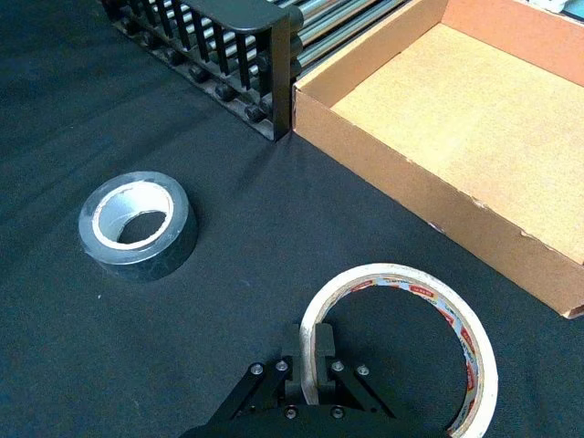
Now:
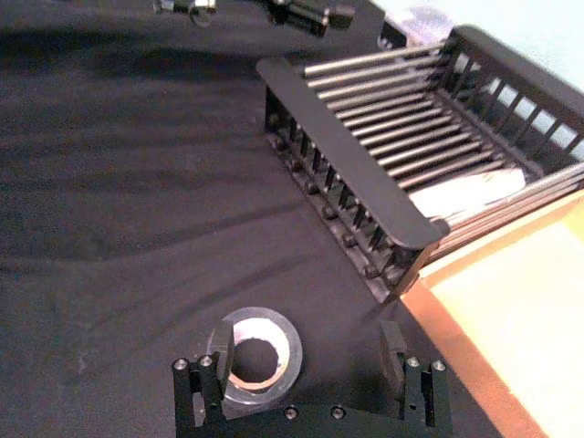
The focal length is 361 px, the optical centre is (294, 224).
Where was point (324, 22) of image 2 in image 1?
out of view
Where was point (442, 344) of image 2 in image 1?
[342, 155]
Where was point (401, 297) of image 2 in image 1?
[294, 128]
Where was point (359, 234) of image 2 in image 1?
[232, 79]
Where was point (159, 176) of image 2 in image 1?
out of view
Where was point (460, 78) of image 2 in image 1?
out of view
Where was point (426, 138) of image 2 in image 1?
out of view
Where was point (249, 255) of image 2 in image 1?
[119, 138]
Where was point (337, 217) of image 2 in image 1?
[208, 75]
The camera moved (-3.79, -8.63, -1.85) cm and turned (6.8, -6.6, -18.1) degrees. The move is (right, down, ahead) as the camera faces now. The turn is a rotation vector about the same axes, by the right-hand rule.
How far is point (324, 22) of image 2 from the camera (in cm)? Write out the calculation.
Same point in image 1: out of view, so can't triangulate
Depth ≈ 31.9 cm
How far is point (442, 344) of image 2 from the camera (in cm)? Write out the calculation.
Same point in image 1: (342, 155)
Lens distortion: small
Corrected for the turn = (342, 155) rotated by (-6.8, 6.6, 18.1) degrees = (396, 222)
Disparity in y = 222 - 344 = -122 px
Pixels from centre = 222 - 224 = -2 px
Depth = (focal length * move down - pixels from centre * move ahead) / disparity = (361 * (-8.63) - (-2) * (-1.85)) / (-122) = (-3115.43 - 3.7) / (-122) = -3119.13 / (-122) = 25.6 cm
